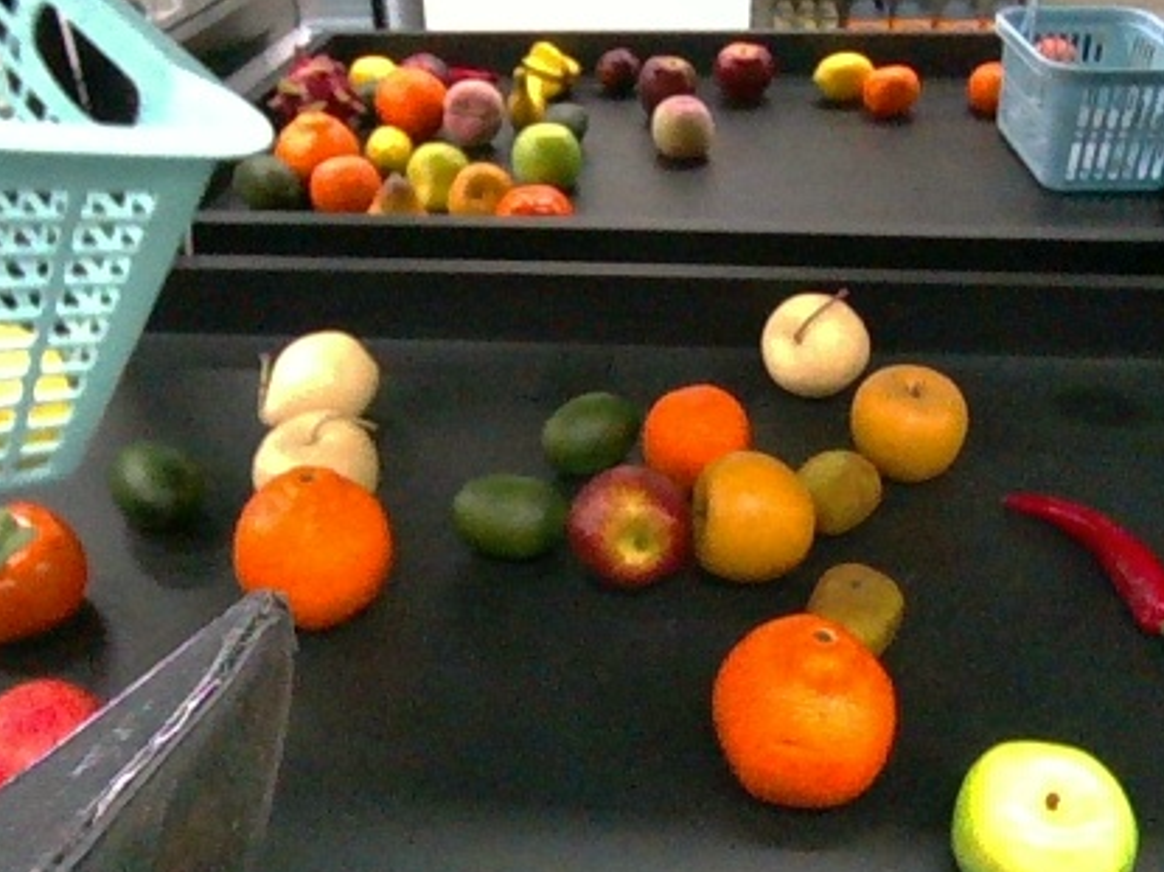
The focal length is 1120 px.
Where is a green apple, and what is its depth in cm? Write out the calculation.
Pixel: (1047, 831)
Opposite edges: (952, 836), (1137, 836)
Size in the image = 1137 - 952 = 185 px
True size ≈ 8.5 cm
Distance from the camera = focal length × true size / size in the image = 1120 × 8.5 / 185 = 51.5 cm
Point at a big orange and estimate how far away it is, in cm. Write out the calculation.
Pixel: (800, 713)
Opposite edges: (804, 612), (804, 808)
Size in the image = 808 - 612 = 196 px
True size ≈ 9.9 cm
Distance from the camera = focal length × true size / size in the image = 1120 × 9.9 / 196 = 56.6 cm
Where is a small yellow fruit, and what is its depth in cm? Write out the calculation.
Pixel: (842, 489)
Opposite edges: (828, 449), (856, 526)
Size in the image = √((856 - 828)² + (526 - 449)²) = 82 px
True size ≈ 5.8 cm
Distance from the camera = focal length × true size / size in the image = 1120 × 5.8 / 82 = 79.2 cm
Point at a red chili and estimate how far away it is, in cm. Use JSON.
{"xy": [1109, 559], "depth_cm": 74.1}
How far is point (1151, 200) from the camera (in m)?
1.403
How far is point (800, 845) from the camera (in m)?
0.574
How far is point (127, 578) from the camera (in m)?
0.758
